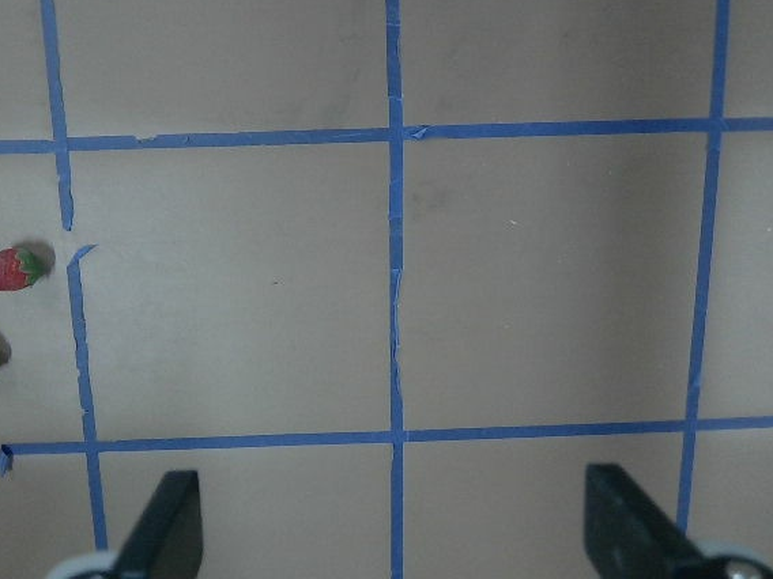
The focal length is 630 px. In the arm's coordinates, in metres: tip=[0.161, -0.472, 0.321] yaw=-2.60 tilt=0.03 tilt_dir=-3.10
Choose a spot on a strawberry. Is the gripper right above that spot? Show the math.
Strawberry: at (14, 269)
Going straight down, the gripper lands at: (351, 280)
Gap right in the picture ≈ -0.240 m
Gap up in the picture ≈ 0.018 m
Picture right, in the arm's axes = (cos(yaw), sin(yaw)) = (cos(-2.60), sin(-2.60)) = (-0.857, -0.516)
Picture up, in the arm's axes = (-sin(yaw), cos(yaw)) = (0.516, -0.857)
Move = gap right × picture right + gap up × picture up = -0.240 × (-0.857, -0.516) + 0.018 × (0.516, -0.857) = (0.215, 0.108) m
Goal = tip + move = (0.161, -0.472) + (0.215, 0.108) = (0.376, -0.364) m
Length of the move = √(0.215² + 0.108²) = 0.241 m
Lined up (within 0.02 m)? 0.241 ≥ 0.02, so no
